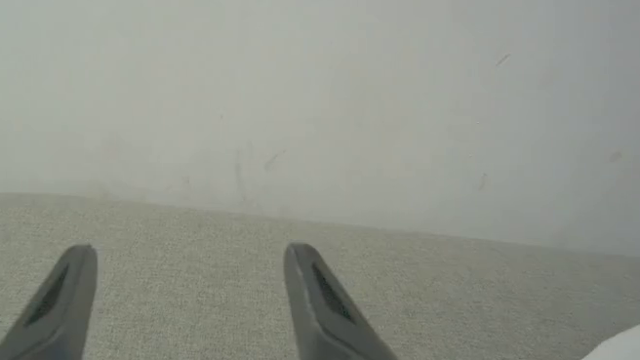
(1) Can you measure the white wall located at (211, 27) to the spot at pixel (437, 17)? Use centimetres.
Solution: It comes to 21.4 centimetres.
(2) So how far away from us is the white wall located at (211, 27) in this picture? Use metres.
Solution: 0.472 metres or so.
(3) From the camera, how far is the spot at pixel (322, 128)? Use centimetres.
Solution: About 53.1 centimetres.
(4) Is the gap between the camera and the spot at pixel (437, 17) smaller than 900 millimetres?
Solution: Yes.
